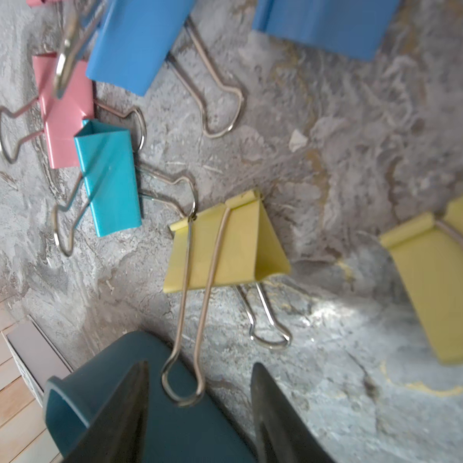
Question: If I want a cropped picture showing the blue clips at (132, 43) without the yellow clip at (228, 244), should I cut from the right or left side?
Answer: right

Question: With the photo rotated by two full turns, is the yellow clip at (228, 244) to the left or right of the pink clip at (62, 116)?
Answer: right

Question: Reading the picture downward from its upper edge, which comes last, the pink clip at (62, 116) or the yellow clip at (228, 244)?
Answer: the yellow clip

Question: If the gripper moved right, as seen from its wrist camera, would that carry it toward the pink clip at (62, 116)?
Answer: no

